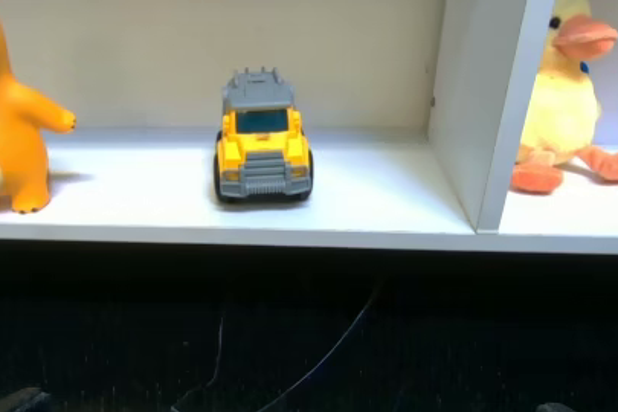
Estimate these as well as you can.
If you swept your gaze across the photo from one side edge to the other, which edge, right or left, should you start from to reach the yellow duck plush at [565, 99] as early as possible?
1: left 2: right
2
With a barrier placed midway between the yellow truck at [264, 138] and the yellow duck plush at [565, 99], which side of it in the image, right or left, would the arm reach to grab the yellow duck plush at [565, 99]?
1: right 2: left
1
